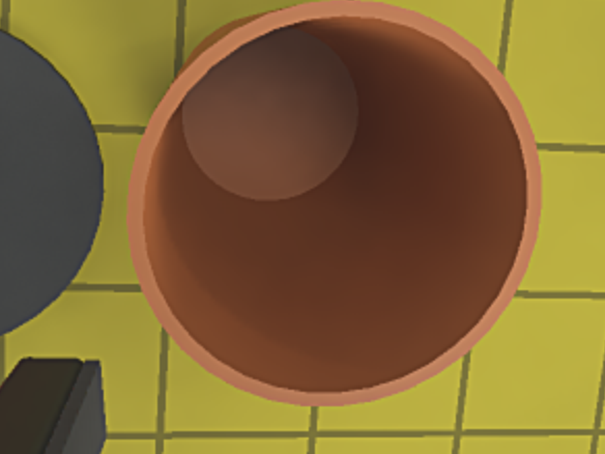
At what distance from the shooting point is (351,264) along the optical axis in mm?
250

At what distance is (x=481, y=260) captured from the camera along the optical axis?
21.4cm

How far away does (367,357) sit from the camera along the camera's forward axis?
21.5 centimetres

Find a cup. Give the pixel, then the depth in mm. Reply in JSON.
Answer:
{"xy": [334, 202], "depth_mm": 281}

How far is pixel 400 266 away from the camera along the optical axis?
238 millimetres

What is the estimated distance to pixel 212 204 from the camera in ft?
0.89

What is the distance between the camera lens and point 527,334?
0.33m

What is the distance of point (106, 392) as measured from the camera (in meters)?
0.31

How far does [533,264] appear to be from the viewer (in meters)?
0.32
